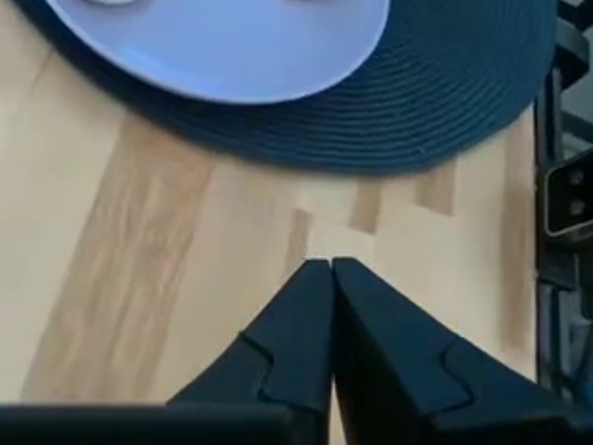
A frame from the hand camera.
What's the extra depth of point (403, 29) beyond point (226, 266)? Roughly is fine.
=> 9 centimeters.
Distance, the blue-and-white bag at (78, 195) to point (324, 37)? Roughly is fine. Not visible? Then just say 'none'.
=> none
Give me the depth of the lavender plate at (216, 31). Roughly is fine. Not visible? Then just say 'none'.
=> 31 centimeters.
